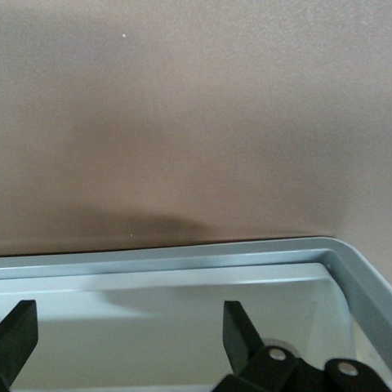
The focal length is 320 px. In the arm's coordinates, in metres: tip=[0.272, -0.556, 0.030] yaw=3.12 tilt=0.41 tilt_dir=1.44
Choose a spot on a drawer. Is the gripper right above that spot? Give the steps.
Drawer: pixel (132, 265)
Going straight down, the gripper lands at: (132, 298)
Offset right in the picture ≈ 0.000 m
Offset up in the picture ≈ 0.016 m
Picture right, in the arm's axes = (cos(yaw), sin(yaw)) = (cos(3.12), sin(3.12)) = (-1.000, 0.022)
Picture up, in the arm's axes = (-sin(yaw), cos(yaw)) = (-0.022, -1.000)
Move = offset right × picture right + offset up × picture up = 0.000 × (-1.000, 0.022) + 0.016 × (-0.022, -1.000) = (0.000, -0.016) m
Goal = tip + move = (0.272, -0.556) + (0.000, -0.016) = (0.272, -0.572) m
Length of the move = √(0.000² + (-0.016)²) = 0.016 m
Lined up (within 0.02 m)? 0.016 < 0.02, so yes
